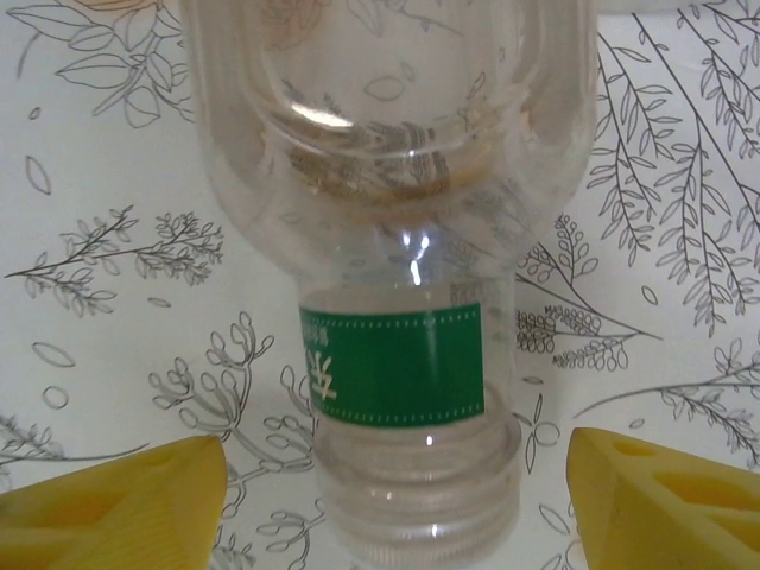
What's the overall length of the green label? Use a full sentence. The estimate for the length of the green label is 0.029 m.
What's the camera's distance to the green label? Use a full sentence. The distance between the lens and the green label is 0.071 m.
